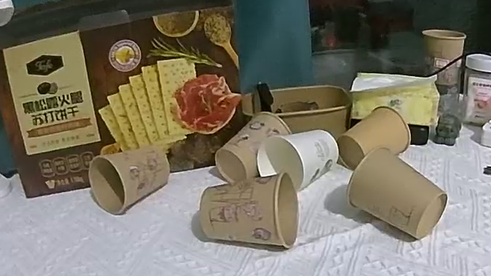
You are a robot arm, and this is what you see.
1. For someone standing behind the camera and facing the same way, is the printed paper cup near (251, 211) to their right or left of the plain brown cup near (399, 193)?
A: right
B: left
B
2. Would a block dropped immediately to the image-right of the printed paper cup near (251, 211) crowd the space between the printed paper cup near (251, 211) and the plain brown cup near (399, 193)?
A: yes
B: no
A
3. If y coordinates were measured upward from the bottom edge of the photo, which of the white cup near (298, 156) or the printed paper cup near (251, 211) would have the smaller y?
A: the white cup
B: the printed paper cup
B
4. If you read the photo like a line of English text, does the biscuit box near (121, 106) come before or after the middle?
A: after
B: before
B
